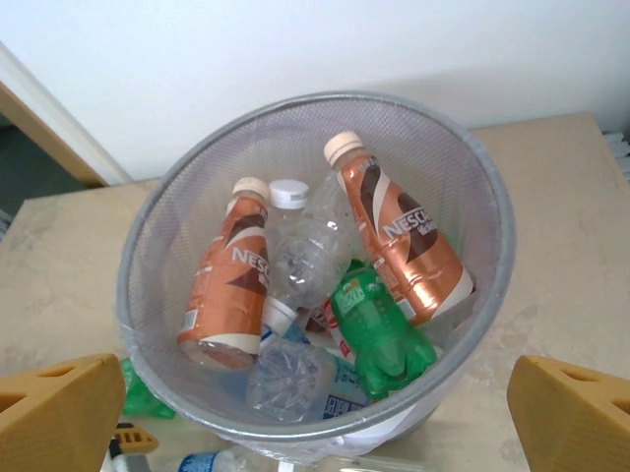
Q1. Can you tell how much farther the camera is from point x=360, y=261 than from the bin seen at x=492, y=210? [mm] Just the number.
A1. 117

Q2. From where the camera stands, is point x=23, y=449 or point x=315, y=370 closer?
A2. point x=23, y=449

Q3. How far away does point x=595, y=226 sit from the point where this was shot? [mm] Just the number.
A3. 491

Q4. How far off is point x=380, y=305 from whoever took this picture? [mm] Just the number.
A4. 311

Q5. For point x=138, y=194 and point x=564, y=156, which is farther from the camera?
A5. point x=138, y=194

